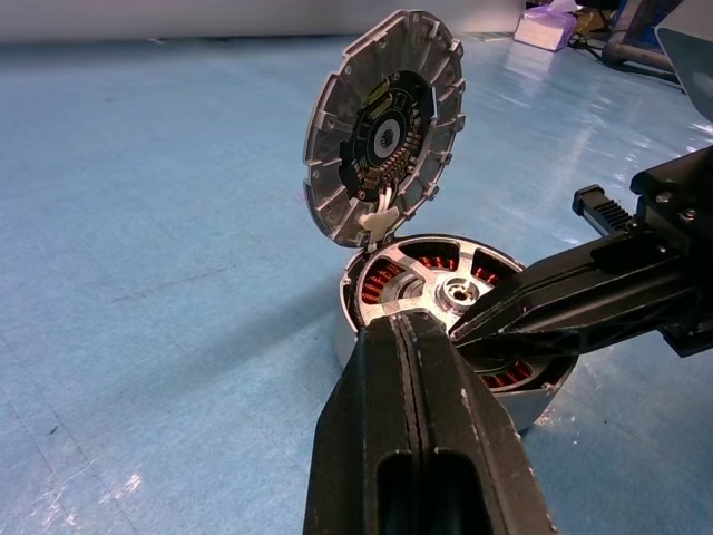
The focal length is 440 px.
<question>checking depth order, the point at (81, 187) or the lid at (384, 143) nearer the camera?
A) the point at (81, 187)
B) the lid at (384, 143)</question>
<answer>B</answer>
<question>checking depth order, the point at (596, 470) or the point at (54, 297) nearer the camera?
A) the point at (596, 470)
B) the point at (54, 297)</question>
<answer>A</answer>
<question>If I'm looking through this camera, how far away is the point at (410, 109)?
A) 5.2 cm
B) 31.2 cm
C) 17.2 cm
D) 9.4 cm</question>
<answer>C</answer>
